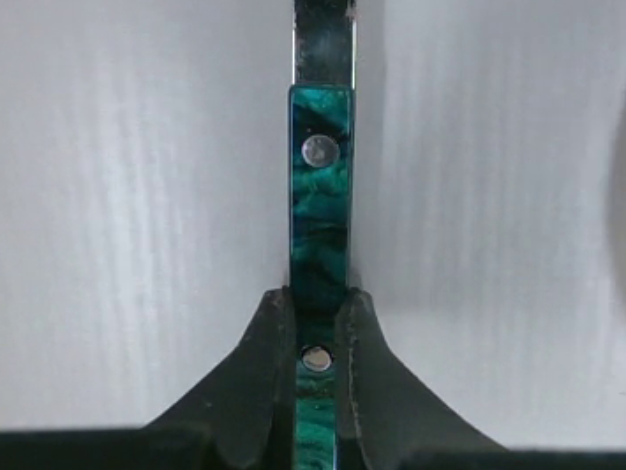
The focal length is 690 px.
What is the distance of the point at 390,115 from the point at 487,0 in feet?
0.09

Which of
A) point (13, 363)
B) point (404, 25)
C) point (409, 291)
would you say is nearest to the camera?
point (404, 25)

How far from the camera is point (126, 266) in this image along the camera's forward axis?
0.15m

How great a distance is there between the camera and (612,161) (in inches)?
5.17

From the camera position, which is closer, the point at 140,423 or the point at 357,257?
the point at 357,257

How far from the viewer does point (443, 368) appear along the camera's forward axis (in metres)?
0.15

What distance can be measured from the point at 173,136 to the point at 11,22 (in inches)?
1.54

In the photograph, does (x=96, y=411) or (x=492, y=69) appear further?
(x=96, y=411)

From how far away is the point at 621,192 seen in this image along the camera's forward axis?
0.438 ft

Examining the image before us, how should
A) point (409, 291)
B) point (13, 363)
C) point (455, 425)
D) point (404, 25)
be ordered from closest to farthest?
point (455, 425) < point (404, 25) < point (409, 291) < point (13, 363)

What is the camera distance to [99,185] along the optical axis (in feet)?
0.48

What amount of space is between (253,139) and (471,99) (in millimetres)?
44

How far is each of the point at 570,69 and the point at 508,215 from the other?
0.100 feet

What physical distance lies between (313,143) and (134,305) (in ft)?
0.20

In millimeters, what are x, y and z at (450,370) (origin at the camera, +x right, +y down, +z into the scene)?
(31, 30, 154)

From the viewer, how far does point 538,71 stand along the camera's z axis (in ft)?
0.42

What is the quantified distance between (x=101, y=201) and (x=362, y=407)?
87 mm

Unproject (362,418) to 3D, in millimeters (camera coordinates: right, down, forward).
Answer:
(6, 21, 81)

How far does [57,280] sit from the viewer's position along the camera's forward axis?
15.8 centimetres

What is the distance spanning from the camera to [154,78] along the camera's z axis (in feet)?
0.45

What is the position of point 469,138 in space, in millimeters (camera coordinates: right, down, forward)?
(30, -19, 133)

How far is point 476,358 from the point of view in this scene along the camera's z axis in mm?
152

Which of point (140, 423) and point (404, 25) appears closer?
point (404, 25)
